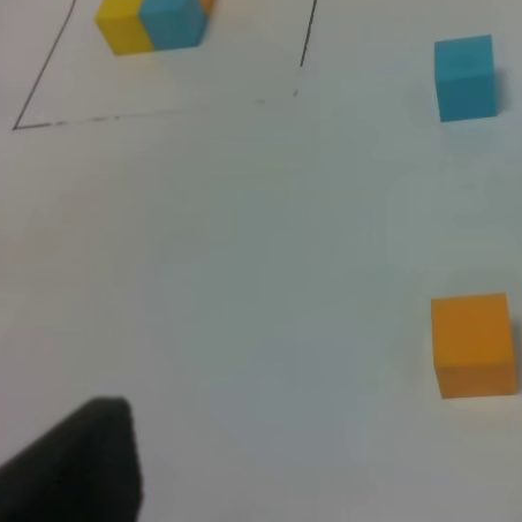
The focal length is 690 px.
Q1. Which way must the template near column 156, row 13 move to reach the orange cube near column 473, row 345, left or right?
A1. right

Q2. Which horizontal direction in the frame leads the template near column 156, row 13 to the blue cube near column 463, row 78?
A2. right

Q3. To get the template near column 156, row 13 to the orange cube near column 473, row 345, which way does it have to go in the frame: down or up?
A3. down

Q4. Is the blue cube near column 463, row 78 too wide for fingers limited to a 0.08m opening? Reply YES or NO.
A4. NO

